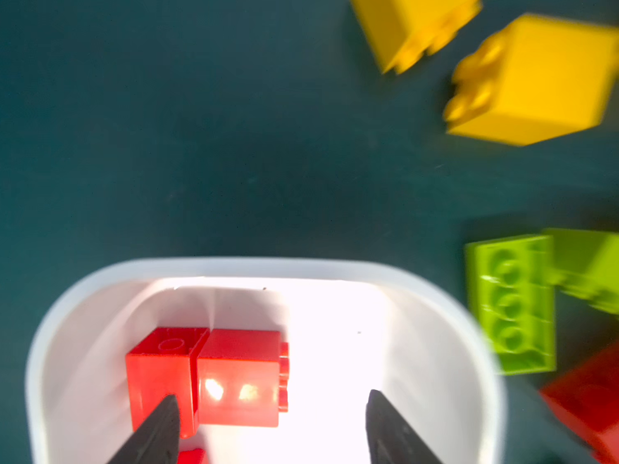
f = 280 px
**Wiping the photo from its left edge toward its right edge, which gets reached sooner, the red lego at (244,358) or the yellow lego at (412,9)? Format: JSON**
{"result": "the red lego"}

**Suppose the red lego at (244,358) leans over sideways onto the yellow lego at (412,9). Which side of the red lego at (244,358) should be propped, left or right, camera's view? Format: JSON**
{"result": "right"}

